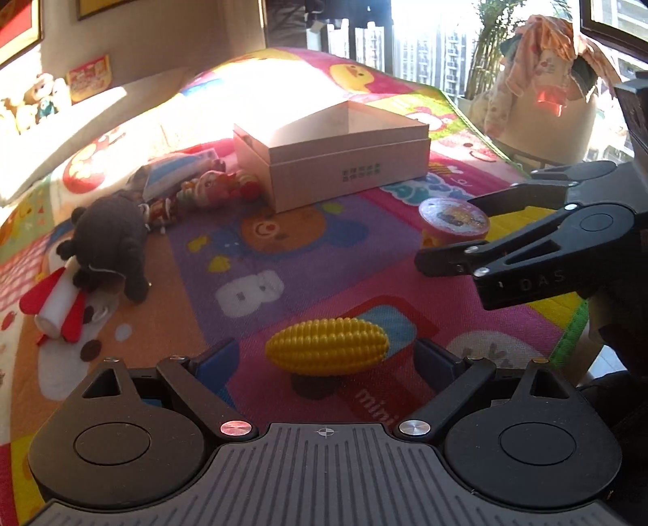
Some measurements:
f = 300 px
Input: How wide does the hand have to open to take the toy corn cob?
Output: 2.7 centimeters
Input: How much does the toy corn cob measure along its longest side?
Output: 6.1 centimeters
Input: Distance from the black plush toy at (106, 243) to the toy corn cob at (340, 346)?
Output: 19.6 centimeters
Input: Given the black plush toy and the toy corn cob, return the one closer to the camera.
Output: The toy corn cob
